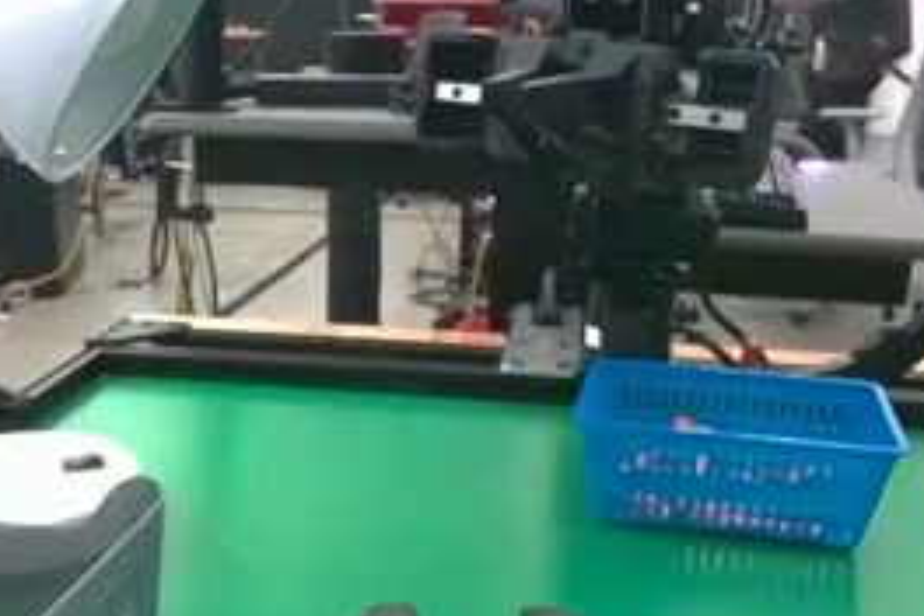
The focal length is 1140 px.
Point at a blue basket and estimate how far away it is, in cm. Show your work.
Position in the image: (729, 449)
Endpoints: (583, 434), (889, 469)
Size in pixels = √((889 - 583)² + (469 - 434)²) = 308 px
Physical size ≈ 13.9 cm
Depth = focal length × physical size / size in pixels = 1140 × 13.9 / 308 = 51.4 cm
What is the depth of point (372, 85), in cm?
123.6
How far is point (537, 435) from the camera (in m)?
0.682
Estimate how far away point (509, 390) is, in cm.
75.5
